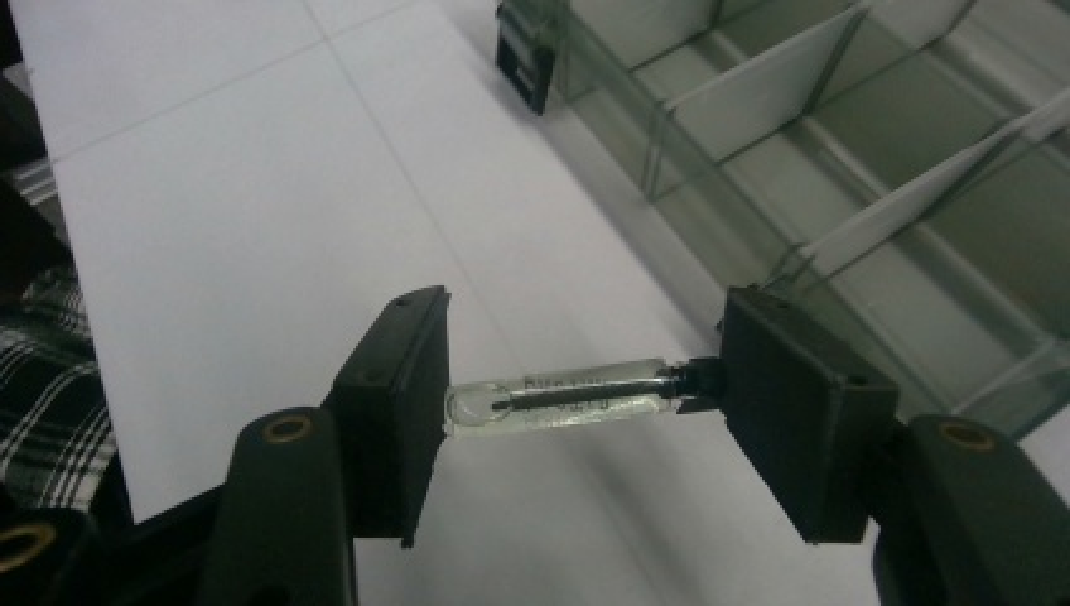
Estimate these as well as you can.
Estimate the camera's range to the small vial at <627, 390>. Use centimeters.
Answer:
8.8 cm
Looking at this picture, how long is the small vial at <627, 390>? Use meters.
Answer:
0.038 m
